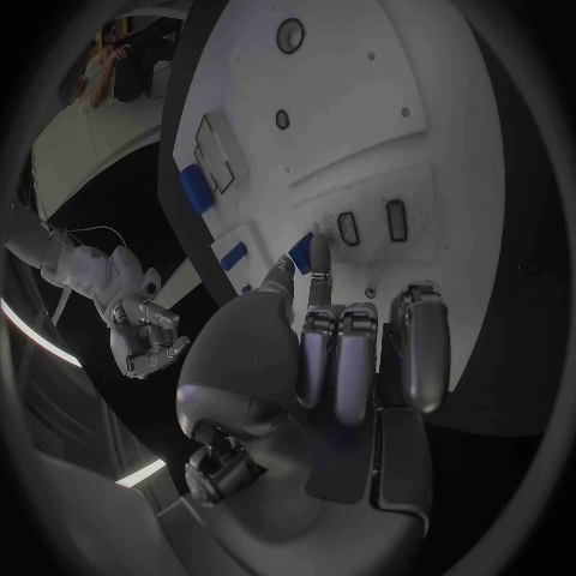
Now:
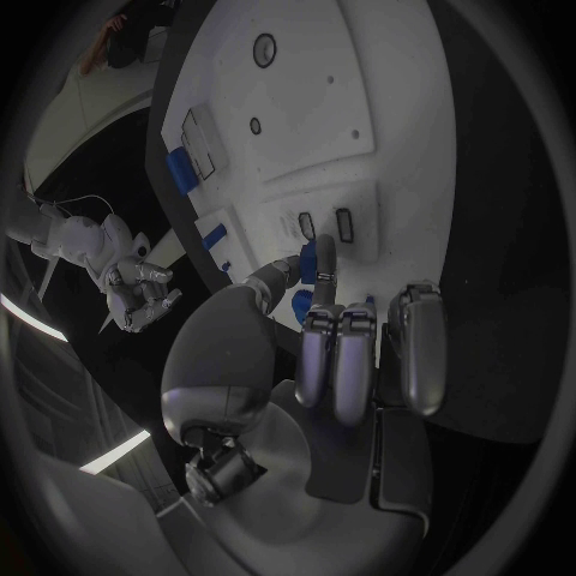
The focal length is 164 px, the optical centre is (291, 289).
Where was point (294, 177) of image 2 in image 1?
[330, 173]
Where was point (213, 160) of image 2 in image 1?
[231, 168]
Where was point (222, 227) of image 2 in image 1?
[242, 245]
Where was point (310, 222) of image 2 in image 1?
[352, 223]
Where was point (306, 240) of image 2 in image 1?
[346, 246]
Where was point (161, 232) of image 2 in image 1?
[174, 265]
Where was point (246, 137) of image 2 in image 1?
[271, 135]
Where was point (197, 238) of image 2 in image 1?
[214, 263]
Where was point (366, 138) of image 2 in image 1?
[417, 115]
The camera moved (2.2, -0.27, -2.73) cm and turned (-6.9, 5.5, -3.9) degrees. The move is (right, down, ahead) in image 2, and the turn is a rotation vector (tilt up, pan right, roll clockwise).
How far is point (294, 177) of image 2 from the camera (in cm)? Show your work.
Same point in image 1: (330, 173)
Lens distortion: too large to triangulate
Depth by eye: about 13.2 cm
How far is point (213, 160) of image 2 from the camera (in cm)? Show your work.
Same point in image 1: (231, 168)
Lens distortion: too large to triangulate
Depth by eye: about 15.2 cm
